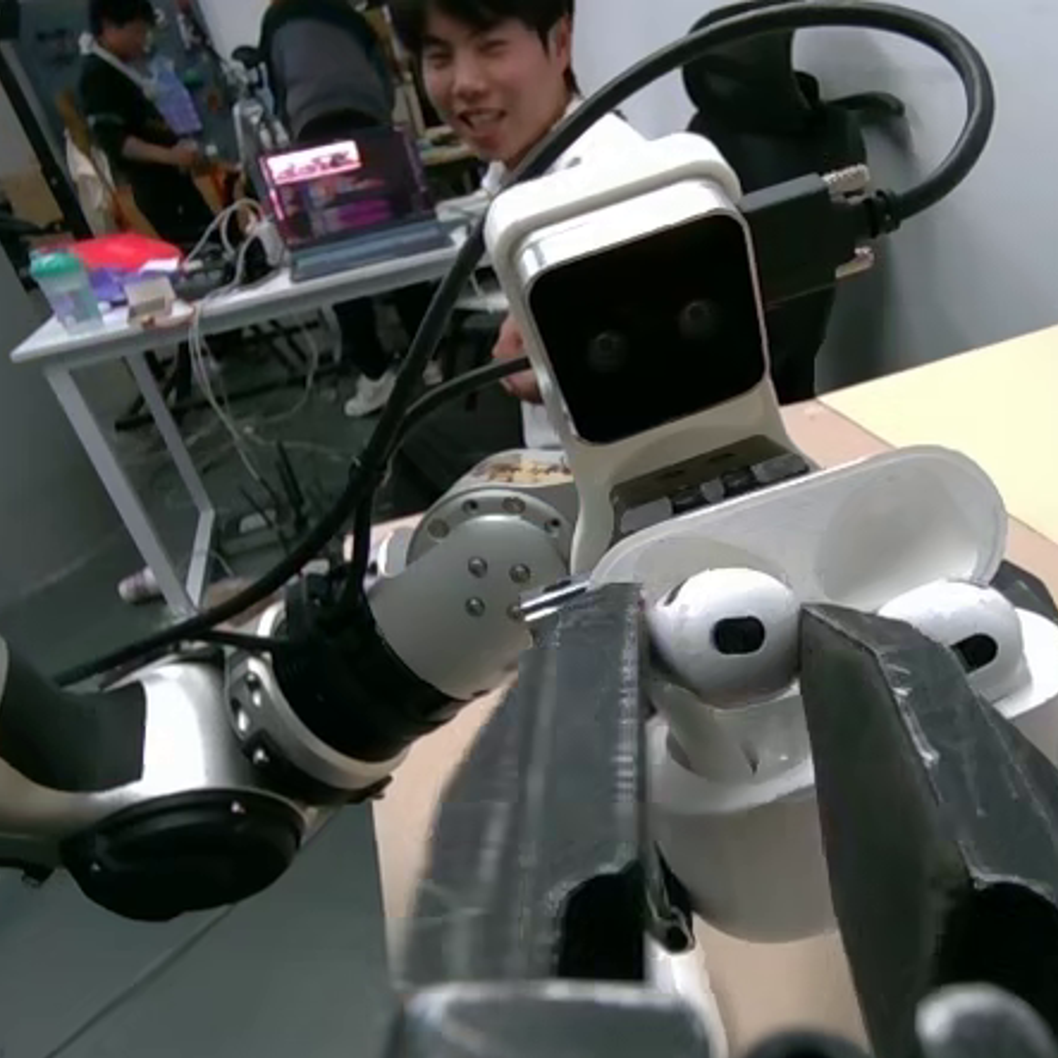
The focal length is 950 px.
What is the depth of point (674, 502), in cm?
18.5
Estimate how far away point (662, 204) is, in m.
0.162
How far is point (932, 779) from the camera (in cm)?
6.7
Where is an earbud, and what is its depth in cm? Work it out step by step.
Location: (727, 626)
Edge pixels: (723, 569), (723, 705)
Apparent span = 705 - 569 = 136 px
True span ~ 1.5 cm
Depth = focal length * true span / apparent span = 950 * 1.5 / 136 = 10.5 cm
